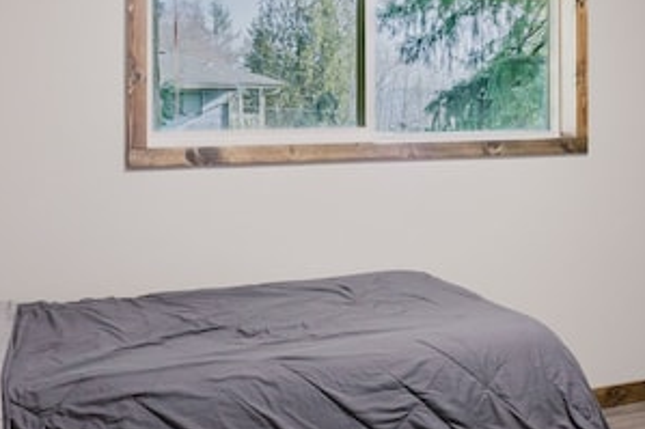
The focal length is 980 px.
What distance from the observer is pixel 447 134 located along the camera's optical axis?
4420 millimetres

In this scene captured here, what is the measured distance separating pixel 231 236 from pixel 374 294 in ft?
2.18

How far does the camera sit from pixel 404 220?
13.7ft

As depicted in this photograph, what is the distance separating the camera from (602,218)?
15.1ft

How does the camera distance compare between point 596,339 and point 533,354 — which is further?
point 596,339

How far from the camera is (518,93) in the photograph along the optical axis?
4.60 meters

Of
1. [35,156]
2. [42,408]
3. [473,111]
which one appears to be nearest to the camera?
[42,408]

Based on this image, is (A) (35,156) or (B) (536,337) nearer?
(B) (536,337)

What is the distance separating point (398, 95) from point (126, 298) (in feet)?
4.93

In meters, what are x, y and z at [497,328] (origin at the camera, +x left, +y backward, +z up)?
(-0.53, -2.98, -0.35)

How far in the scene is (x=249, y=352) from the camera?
2829 mm

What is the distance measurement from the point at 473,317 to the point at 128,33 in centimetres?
166

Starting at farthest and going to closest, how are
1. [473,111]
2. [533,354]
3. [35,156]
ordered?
[473,111] → [35,156] → [533,354]

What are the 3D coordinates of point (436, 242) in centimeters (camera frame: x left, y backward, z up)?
(-50, -426, -12)

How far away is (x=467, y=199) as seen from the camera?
430cm

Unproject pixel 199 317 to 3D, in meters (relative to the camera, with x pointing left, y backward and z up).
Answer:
(0.40, -3.27, -0.34)

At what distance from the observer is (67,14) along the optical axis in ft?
11.9

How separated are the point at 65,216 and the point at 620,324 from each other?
2.61 metres

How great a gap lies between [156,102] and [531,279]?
1.85 meters

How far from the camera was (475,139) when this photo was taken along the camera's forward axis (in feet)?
14.4

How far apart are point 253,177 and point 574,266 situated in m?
1.62

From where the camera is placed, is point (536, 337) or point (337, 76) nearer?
point (536, 337)

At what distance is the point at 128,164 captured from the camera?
12.2 feet
